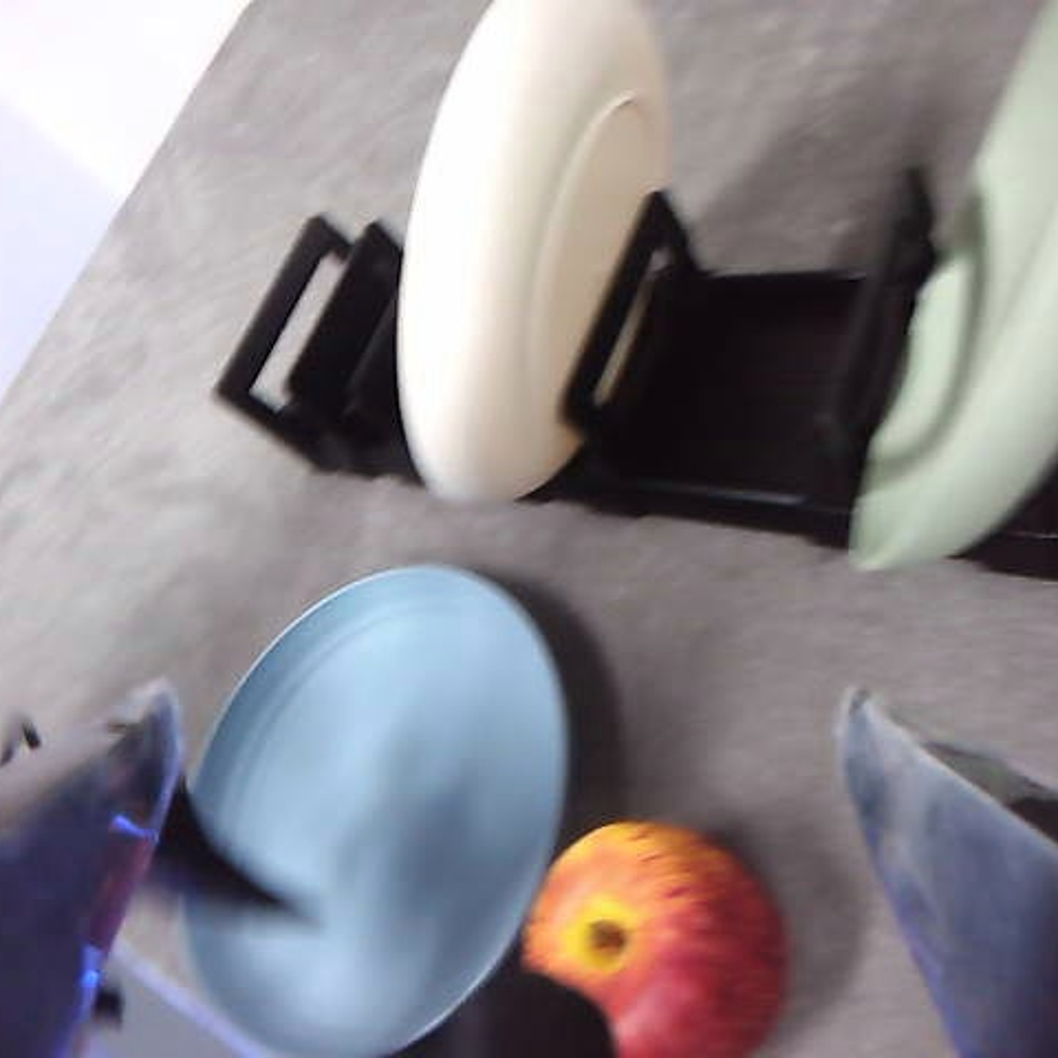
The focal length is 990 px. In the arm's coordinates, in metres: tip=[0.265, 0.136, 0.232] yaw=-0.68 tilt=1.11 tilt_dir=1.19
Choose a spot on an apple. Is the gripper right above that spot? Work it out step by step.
Apple: at (662, 929)
Spot straight below the gripper: (888, 1028)
Offset right in the image ~ -0.042 m
Offset up in the image ~ 0.017 m
Image right, in the arm's axes = (cos(yaw), sin(yaw)) = (cos(-0.68), sin(-0.68)) = (0.778, -0.629)
Image up, in the arm's axes = (-sin(yaw), cos(yaw)) = (0.629, 0.778)
Move = offset right * image right + offset up * image up = -0.042 * (0.778, -0.629) + 0.017 * (0.629, 0.778) = (-0.022, 0.040) m
Target = tip + move = (0.265, 0.136) + (-0.022, 0.040) = (0.243, 0.176) m
Distance to move = sqrt((-0.022)**2 + 0.040**2) = 0.046 m
Lined up (within 0.02 m)? 0.046 >= 0.02, so no
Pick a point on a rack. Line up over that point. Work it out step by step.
Rack: at (761, 422)
Spot straight below the gripper: (888, 1028)
Offset right in the image ~ 0.002 m
Offset up in the image ~ 0.219 m
Image right, in the arm's axes = (cos(yaw), sin(yaw)) = (cos(-0.68), sin(-0.68)) = (0.778, -0.629)
Image up, in the arm's axes = (-sin(yaw), cos(yaw)) = (0.629, 0.778)
Move = offset right * image right + offset up * image up = 0.002 * (0.778, -0.629) + 0.219 * (0.629, 0.778) = (0.139, 0.169) m
Target = tip + move = (0.265, 0.136) + (0.139, 0.169) = (0.404, 0.305) m
Distance to move = sqrt(0.139**2 + 0.169**2) = 0.219 m
Lined up before the move (within 0.02 m)? 0.219 >= 0.02, so no
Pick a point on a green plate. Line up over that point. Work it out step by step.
Green plate: at (1026, 289)
Spot straight below the gripper: (888, 1028)
Offset right in the image ~ 0.085 m
Offset up in the image ~ 0.097 m
Image right, in the arm's axes = (cos(yaw), sin(yaw)) = (cos(-0.68), sin(-0.68)) = (0.778, -0.629)
Image up, in the arm's axes = (-sin(yaw), cos(yaw)) = (0.629, 0.778)
Move = offset right * image right + offset up * image up = 0.085 * (0.778, -0.629) + 0.097 * (0.629, 0.778) = (0.127, 0.022) m
Target = tip + move = (0.265, 0.136) + (0.127, 0.022) = (0.392, 0.158) m
Distance to move = sqrt(0.127**2 + 0.022**2) = 0.129 m
Lined up before the move (within 0.02 m)? 0.129 >= 0.02, so no
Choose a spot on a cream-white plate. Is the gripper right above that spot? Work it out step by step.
Cream-white plate: at (519, 245)
Spot straight below the gripper: (888, 1028)
Offset right in the image ~ -0.031 m
Offset up in the image ~ 0.186 m
Image right, in the arm's axes = (cos(yaw), sin(yaw)) = (cos(-0.68), sin(-0.68)) = (0.778, -0.629)
Image up, in the arm's axes = (-sin(yaw), cos(yaw)) = (0.629, 0.778)
Move = offset right * image right + offset up * image up = -0.031 * (0.778, -0.629) + 0.186 * (0.629, 0.778) = (0.093, 0.164) m
Target = tip + move = (0.265, 0.136) + (0.093, 0.164) = (0.358, 0.300) m
Distance to move = sqrt(0.093**2 + 0.164**2) = 0.189 m
Lined up (within 0.02 m)? 0.189 >= 0.02, so no
